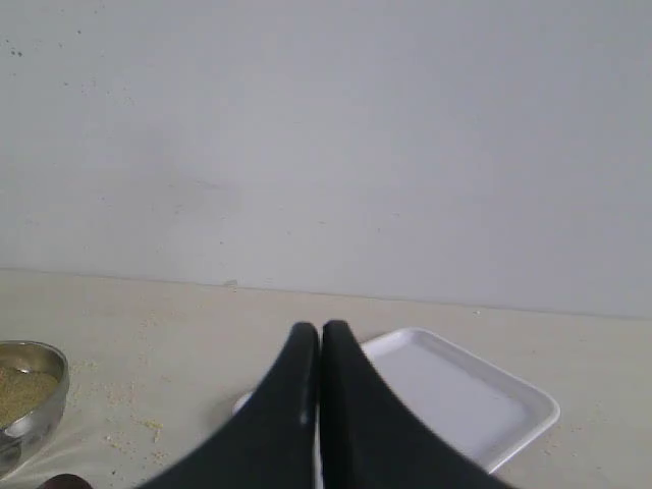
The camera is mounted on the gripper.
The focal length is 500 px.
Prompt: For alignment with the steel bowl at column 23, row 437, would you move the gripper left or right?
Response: left

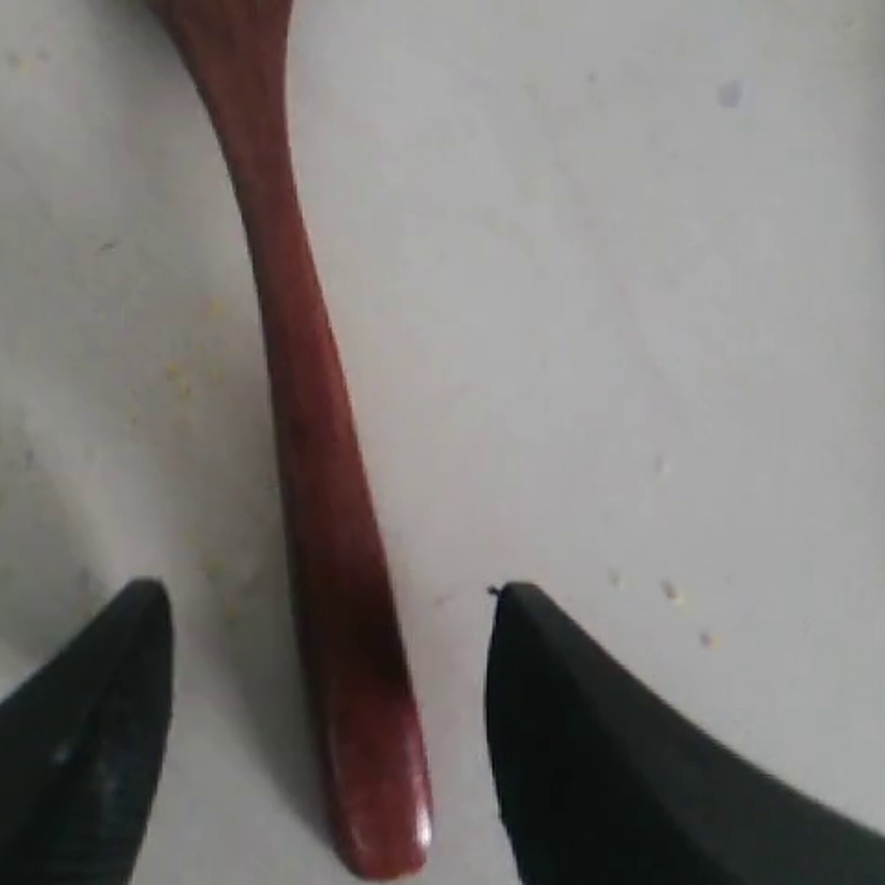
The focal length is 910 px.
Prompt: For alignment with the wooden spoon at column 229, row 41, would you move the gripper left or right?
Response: left

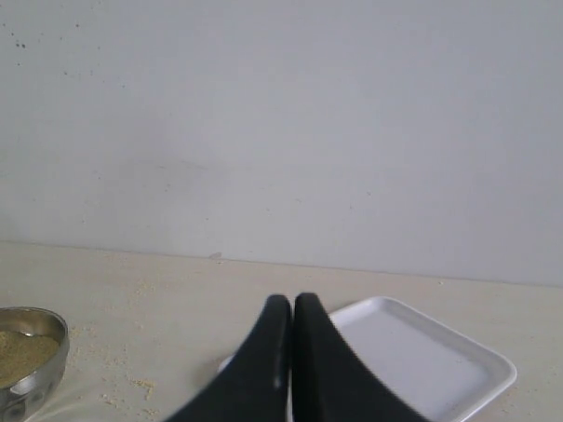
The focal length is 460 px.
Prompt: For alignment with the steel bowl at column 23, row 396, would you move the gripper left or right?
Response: left

